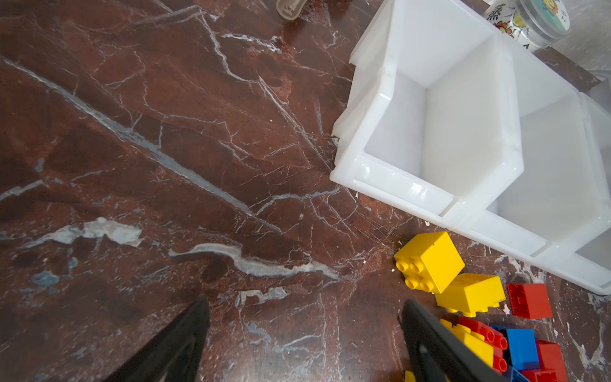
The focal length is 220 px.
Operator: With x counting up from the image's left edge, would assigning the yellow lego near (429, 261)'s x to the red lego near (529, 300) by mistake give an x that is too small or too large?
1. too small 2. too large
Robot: 1
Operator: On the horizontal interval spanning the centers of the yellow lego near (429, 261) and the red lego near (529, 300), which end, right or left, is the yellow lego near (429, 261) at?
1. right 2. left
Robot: 2
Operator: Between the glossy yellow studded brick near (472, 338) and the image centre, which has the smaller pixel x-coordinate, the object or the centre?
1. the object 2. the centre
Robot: 2
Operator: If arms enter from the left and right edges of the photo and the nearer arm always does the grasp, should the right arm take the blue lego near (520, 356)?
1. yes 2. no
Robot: 1
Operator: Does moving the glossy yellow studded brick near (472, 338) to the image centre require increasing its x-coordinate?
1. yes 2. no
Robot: 2
